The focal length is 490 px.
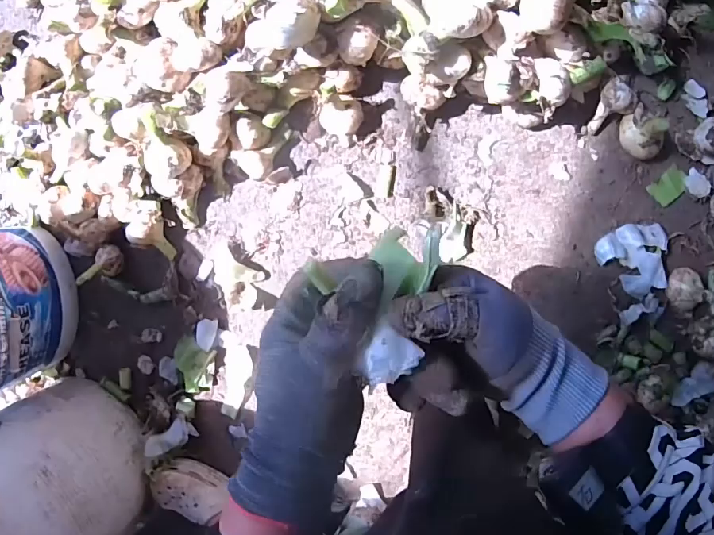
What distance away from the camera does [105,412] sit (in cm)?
61.2

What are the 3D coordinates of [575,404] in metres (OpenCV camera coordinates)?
(0.140, 0.082, 0.280)

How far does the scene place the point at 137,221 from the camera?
1.871 ft

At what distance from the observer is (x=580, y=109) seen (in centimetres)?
49.8

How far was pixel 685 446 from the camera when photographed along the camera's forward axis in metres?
0.26

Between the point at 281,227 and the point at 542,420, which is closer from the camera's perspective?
the point at 542,420

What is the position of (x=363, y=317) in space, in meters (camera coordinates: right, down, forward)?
(0.004, 0.027, 0.261)

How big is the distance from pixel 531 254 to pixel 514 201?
0.207 ft

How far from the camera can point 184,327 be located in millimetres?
625

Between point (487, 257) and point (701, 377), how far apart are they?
0.32 metres

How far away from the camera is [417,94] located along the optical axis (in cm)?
49.3

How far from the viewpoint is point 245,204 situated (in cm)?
58.9

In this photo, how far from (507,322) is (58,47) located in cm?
66.4

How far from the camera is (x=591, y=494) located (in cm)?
25.0

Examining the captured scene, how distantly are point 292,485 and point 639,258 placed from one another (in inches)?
17.93

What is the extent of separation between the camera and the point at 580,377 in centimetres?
28.1

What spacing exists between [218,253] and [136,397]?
0.869 feet

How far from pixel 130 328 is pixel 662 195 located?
28.48 inches

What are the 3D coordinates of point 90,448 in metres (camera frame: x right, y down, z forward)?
(-0.347, 0.227, 0.538)
